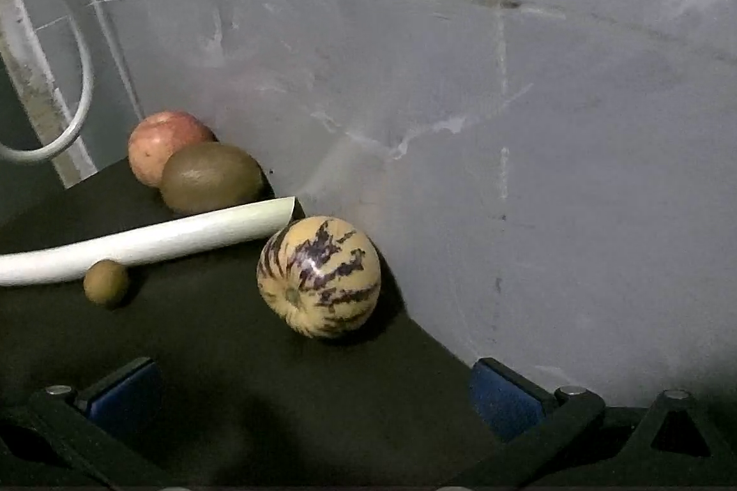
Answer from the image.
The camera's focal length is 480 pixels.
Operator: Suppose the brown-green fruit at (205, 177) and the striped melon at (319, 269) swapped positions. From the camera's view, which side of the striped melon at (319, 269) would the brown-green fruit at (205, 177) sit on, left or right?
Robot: right
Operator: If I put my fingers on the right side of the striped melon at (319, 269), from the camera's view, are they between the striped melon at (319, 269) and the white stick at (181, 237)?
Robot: no
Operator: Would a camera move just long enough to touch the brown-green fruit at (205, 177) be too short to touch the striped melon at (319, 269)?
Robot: no
